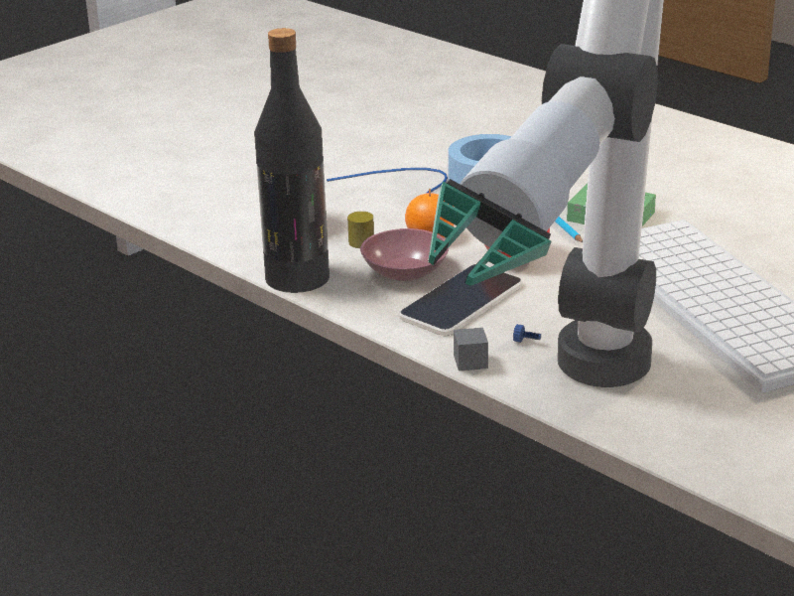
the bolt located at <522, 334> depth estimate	1.67 meters
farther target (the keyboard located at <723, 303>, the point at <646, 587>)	The point at <646, 587>
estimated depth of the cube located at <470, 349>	1.61 meters
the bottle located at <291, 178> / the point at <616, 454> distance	0.49 meters
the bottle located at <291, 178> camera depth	1.71 meters
